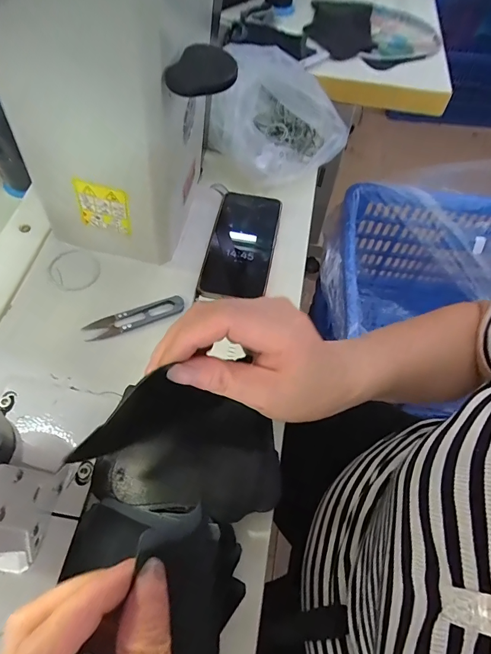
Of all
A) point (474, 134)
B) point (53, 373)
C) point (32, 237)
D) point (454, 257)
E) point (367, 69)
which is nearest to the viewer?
point (53, 373)

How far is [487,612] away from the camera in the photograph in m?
0.17

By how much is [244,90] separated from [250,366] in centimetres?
44.2

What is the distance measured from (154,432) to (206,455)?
0.05 meters

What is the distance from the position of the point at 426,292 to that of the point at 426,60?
517 mm

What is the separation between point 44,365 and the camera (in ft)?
1.19

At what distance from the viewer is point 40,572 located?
0.28 m

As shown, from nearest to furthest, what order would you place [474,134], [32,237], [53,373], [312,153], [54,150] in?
[54,150] < [53,373] < [32,237] < [312,153] < [474,134]

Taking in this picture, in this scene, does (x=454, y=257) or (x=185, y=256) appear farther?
(x=454, y=257)

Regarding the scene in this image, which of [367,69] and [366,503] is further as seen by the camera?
[367,69]

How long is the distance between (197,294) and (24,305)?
0.18 metres

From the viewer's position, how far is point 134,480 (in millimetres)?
294

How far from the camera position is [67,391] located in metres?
0.35

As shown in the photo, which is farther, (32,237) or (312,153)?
(312,153)

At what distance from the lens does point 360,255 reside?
0.96 meters

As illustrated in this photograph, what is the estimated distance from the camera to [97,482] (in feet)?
0.97

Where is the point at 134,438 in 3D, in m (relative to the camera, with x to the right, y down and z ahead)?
(-0.088, 0.088, 0.300)

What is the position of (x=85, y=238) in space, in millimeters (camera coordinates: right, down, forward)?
(-171, -95, 406)

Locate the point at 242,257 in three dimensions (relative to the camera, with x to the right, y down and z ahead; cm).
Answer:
(-0.3, -8.2, 44.6)

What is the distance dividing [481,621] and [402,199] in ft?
2.48

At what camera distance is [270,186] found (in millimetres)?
506

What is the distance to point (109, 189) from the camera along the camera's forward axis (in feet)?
1.13

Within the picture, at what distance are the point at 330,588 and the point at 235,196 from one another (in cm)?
44.7
